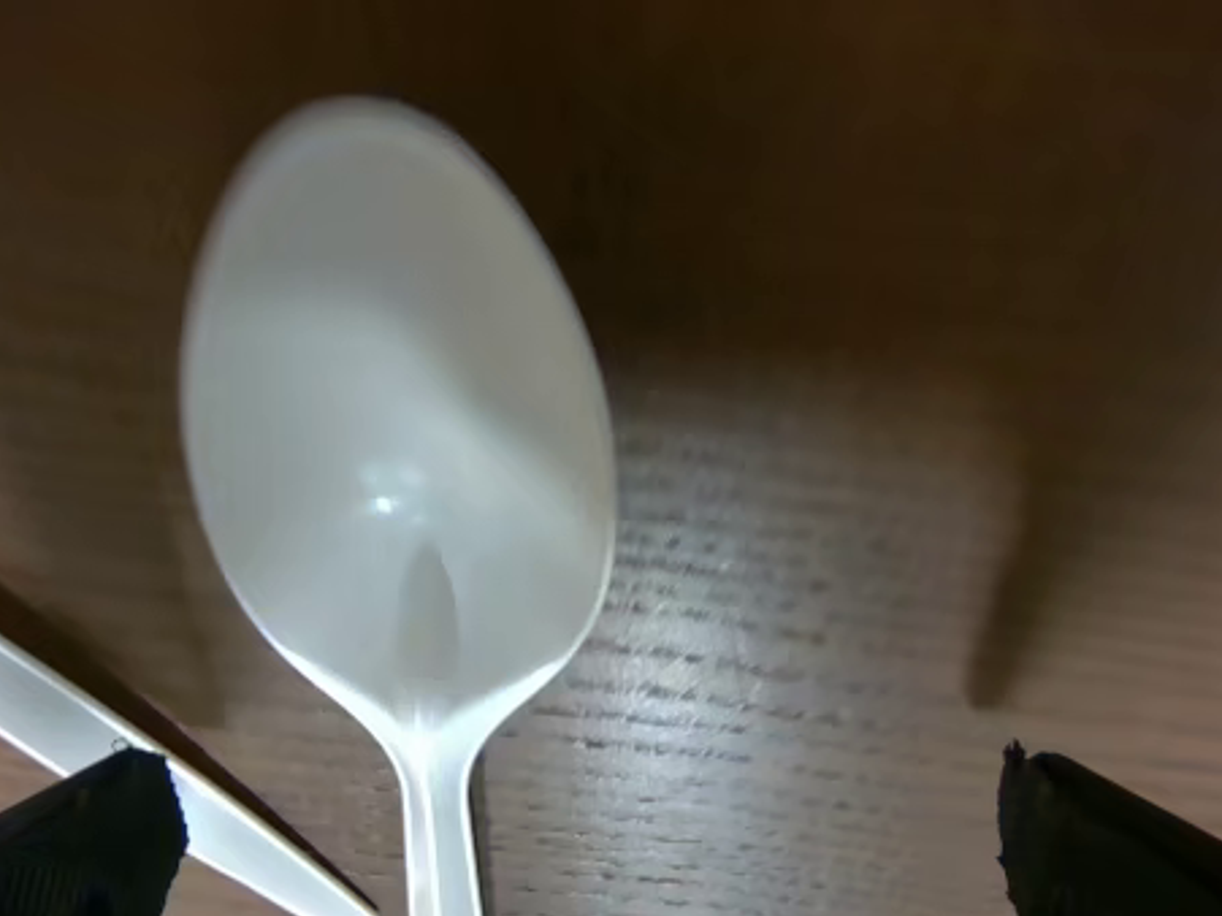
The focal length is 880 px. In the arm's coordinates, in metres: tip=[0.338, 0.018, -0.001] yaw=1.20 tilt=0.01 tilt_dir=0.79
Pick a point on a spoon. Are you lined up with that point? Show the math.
Spoon: pixel (399, 443)
Spot straight below the gripper: (568, 722)
Error right in the picture ≈ -0.016 m
Error up in the picture ≈ 0.039 m
Picture right, in the arm's axes = (cos(yaw), sin(yaw)) = (cos(1.20), sin(1.20)) = (0.362, 0.932)
Picture up, in the arm's axes = (-sin(yaw), cos(yaw)) = (-0.932, 0.362)
Move = error right * picture right + error up * picture up = -0.016 * (0.362, 0.932) + 0.039 * (-0.932, 0.362) = (-0.042, -0.001) m
Goal = tip + move = (0.338, 0.018) + (-0.042, -0.001) = (0.296, 0.017) m
Distance to move = sqrt((-0.042)^2 + (-0.001)^2) = 0.042 m
Lined up (within 0.02 m)? 0.042 >= 0.02, so no
